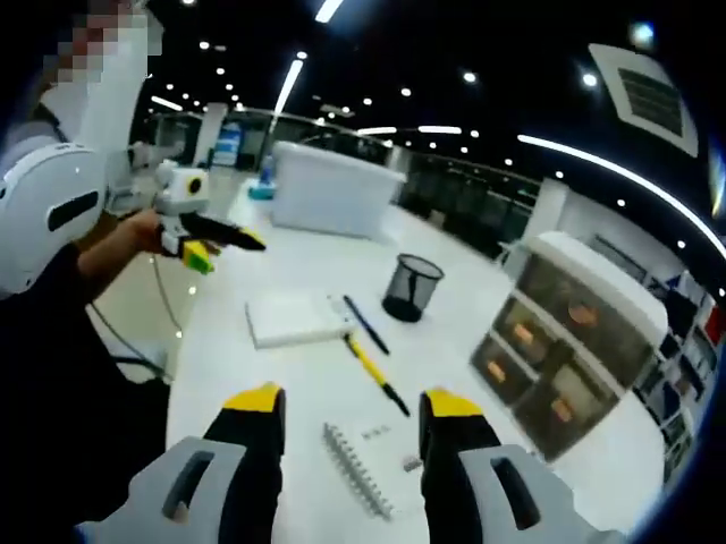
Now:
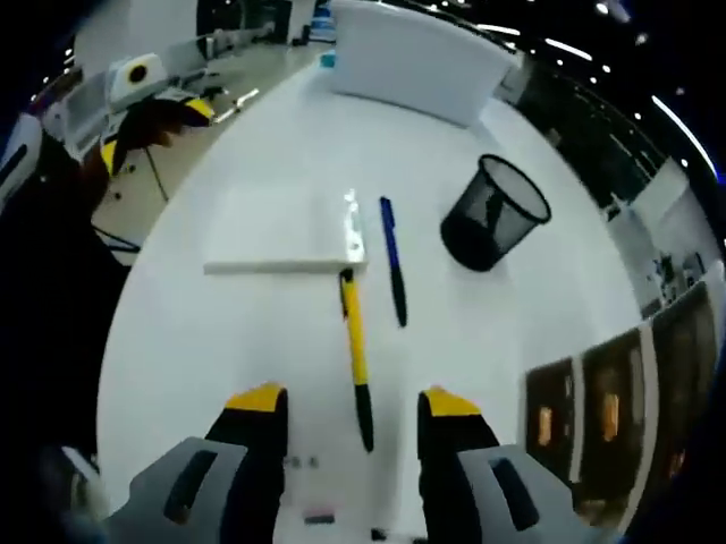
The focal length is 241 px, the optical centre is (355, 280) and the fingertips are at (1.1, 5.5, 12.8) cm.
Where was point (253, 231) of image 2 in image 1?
[282, 318]
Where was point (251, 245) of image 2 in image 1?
[285, 326]
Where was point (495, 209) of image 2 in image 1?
[413, 281]
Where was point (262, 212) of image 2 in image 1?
[281, 307]
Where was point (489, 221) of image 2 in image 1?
[411, 290]
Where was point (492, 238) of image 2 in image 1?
[416, 298]
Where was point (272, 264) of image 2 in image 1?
[302, 335]
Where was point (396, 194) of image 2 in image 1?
[349, 291]
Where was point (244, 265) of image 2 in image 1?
[285, 338]
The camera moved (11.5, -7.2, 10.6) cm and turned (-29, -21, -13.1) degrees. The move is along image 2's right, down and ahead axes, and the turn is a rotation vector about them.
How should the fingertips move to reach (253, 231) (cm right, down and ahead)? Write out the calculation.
Match in image 1: (282, 318)
Lens distortion: small
Corrected for the turn = (282, 318) rotated by (29, 21, 13.1) degrees = (380, 185)
Shift in x = 380 - 253 = 127 px
Pixels from centre = 380 - 355 = 25 px
Depth = (focal length · move right - pixels from centre · move ahead) / shift = (241 · 11.5 - 25 · 10.6) / 127 = (2771.5 - 265) / 127 = 2506.5 / 127 = 19.7 cm
Right of the camera ≈ -9.1 cm
Down from the camera ≈ -4.3 cm
From the fingertips = (right, down, depth) - fingertips = (-9.1, -4.3, 19.7) - (1.1, 5.5, 12.8) = (-10.2, -9.8, 6.9) cm
Between the fingers? no
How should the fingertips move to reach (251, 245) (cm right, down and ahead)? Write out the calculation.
Match in image 1: (285, 326)
Lens distortion: small
Corrected for the turn = (285, 326) rotated by (29, 21, 13.1) degrees = (381, 194)
Shift in x = 381 - 251 = 130 px
Pixels from centre = 381 - 355 = 26 px
Depth = (focal length · move right - pixels from centre · move ahead) / shift = (241 · 11.5 - 26 · 10.6) / 130 = (2771.5 - 275.6) / 130 = 2495.9 / 130 = 19.2 cm
Right of the camera ≈ -9.0 cm
Down from the camera ≈ -3.0 cm
From the fingertips = (right, down, depth) - fingertips = (-9.0, -3.0, 19.2) - (1.1, 5.5, 12.8) = (-10.1, -8.5, 6.4) cm
Between the fingers? no
